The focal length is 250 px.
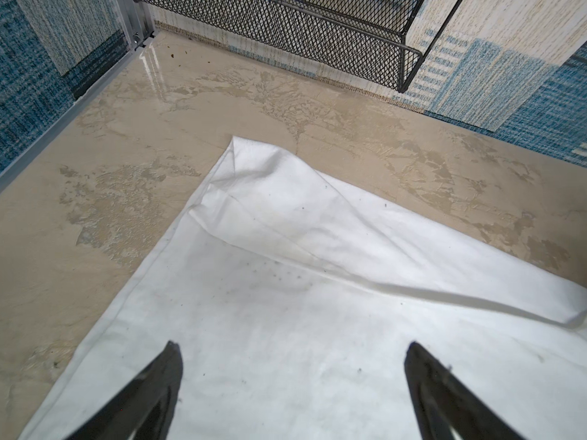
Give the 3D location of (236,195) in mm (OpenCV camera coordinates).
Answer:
(-62, -25, 266)

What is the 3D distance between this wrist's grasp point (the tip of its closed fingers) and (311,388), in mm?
135

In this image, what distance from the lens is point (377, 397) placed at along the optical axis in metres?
0.209

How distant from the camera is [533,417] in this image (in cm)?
22.3

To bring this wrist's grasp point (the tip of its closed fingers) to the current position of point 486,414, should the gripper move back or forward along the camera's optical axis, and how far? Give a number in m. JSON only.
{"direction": "back", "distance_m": 0.034}

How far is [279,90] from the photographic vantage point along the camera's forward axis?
14.54 inches

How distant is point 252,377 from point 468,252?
0.269 meters

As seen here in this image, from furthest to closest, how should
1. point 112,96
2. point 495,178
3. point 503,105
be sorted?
point 503,105
point 495,178
point 112,96

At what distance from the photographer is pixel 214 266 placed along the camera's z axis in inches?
9.22

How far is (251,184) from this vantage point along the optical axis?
0.275 metres

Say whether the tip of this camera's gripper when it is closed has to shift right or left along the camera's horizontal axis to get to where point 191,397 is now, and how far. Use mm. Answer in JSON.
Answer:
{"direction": "left", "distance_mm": 75}

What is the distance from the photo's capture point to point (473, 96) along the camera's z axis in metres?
0.398

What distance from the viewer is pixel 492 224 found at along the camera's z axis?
12.64 inches

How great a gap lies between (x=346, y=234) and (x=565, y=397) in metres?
0.244

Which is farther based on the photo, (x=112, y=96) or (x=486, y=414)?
(x=112, y=96)

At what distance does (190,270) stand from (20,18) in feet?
1.063

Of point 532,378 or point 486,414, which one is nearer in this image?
point 486,414

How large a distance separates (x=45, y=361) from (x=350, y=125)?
39.5cm

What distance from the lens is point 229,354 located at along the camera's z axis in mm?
204

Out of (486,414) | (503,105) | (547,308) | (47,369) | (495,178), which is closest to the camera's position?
(486,414)

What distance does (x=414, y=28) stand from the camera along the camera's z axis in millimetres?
347

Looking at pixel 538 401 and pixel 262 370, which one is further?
pixel 538 401

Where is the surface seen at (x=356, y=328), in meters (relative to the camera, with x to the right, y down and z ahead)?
(0.057, 0.093, 0.230)

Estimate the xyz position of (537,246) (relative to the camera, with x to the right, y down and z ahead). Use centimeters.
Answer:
(31.5, 3.1, 31.8)

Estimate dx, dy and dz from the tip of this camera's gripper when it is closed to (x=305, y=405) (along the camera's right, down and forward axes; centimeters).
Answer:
(1.0, 8.8, 10.2)

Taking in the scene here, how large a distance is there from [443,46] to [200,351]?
47.5 cm

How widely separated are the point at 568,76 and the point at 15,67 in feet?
2.355
